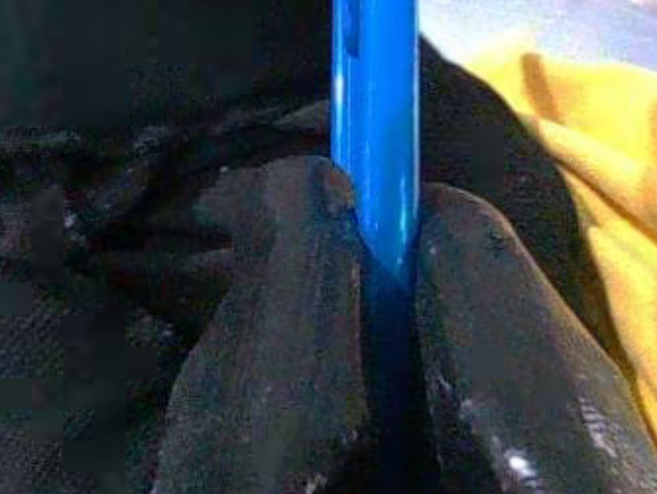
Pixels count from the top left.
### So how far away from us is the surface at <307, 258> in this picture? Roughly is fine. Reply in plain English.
The surface at <307, 258> appears at a camera distance of 3 in.

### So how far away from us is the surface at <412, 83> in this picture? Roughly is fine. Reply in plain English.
The surface at <412, 83> appears at a camera distance of 3 in.

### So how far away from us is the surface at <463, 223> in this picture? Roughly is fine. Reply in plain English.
The surface at <463, 223> appears at a camera distance of 3 in.

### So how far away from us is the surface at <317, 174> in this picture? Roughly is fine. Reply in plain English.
The surface at <317, 174> appears at a camera distance of 3 in.

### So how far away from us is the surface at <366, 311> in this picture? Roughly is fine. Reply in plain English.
The surface at <366, 311> appears at a camera distance of 3 in.

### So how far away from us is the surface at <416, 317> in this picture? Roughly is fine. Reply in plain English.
The surface at <416, 317> appears at a camera distance of 3 in.

